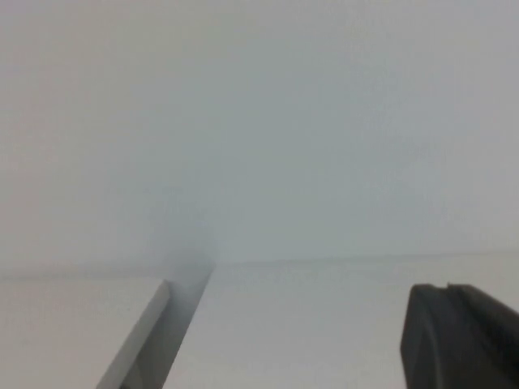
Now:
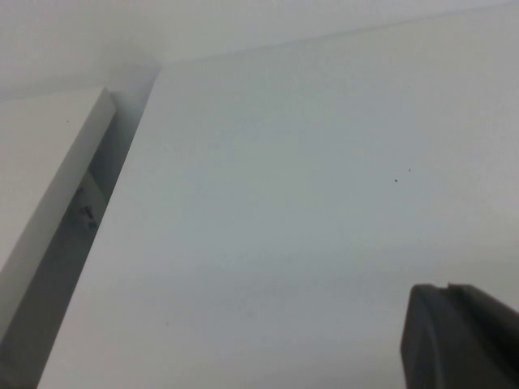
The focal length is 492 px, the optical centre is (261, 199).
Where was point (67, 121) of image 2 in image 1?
[129, 312]
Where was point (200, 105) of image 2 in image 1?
[249, 311]
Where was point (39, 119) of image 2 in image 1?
[104, 306]
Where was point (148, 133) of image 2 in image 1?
[201, 333]
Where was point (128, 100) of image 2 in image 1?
[182, 292]
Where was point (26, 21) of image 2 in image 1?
[110, 221]
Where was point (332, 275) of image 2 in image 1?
out of view
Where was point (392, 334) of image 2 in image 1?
out of view
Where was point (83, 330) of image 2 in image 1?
out of view
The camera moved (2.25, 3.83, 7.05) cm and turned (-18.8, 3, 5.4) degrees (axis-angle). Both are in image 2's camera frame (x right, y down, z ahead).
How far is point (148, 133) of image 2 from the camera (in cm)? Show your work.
In image 1: (201, 333)
Lens distortion: small
With the camera's turn undone = (201, 333) rotated by (18.8, -3, -5.4) degrees = (182, 175)
Parallax in y = 175 - 133 = 42 px
Pixels from centre = 175 - 199 = -24 px
Depth = (focal length * move down - pixels from centre * move ahead) / parallax = (492 * 3.83 - (-24) * 7.05) / 42 = (1884.36 - (-169.2)) / 42 = 2053.56 / 42 = 48.9 cm
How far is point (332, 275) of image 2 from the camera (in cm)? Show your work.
In image 1: out of view, so can't triangulate
Depth ≈ 30.5 cm
